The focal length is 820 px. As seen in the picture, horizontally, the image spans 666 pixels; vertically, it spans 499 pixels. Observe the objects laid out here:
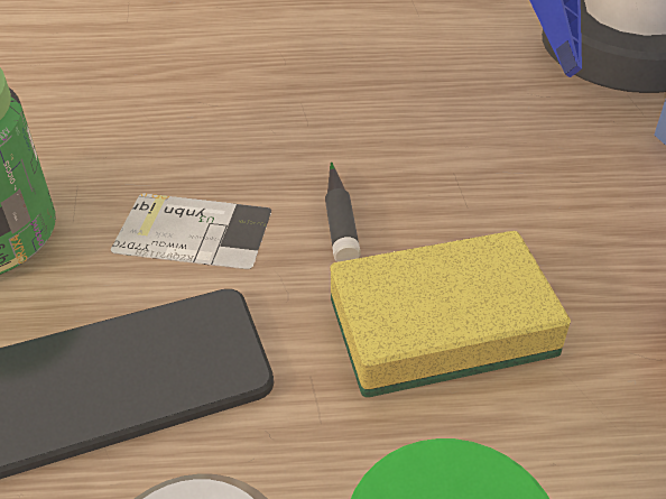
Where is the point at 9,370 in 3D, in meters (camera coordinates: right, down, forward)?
(-0.161, 0.060, 0.416)

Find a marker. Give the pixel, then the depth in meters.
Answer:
(341, 220), 0.482 meters

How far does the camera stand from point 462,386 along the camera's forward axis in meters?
0.416

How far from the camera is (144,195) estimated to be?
52.1cm

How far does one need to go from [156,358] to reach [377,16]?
0.389 m

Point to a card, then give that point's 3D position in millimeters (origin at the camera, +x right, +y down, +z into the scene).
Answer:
(193,231), at (-84, -11, 497)

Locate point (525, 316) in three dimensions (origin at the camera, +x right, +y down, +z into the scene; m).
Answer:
(0.097, 0.034, 0.411)

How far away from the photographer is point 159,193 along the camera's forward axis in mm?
524

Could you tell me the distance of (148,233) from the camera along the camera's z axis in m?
0.496

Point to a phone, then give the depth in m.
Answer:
[100, 386], 0.408 m

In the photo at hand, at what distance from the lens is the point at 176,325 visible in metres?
0.435

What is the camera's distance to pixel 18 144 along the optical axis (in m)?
0.439

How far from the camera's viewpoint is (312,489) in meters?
0.376

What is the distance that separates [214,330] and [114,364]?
5.3 centimetres

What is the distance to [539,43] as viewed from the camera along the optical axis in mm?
655
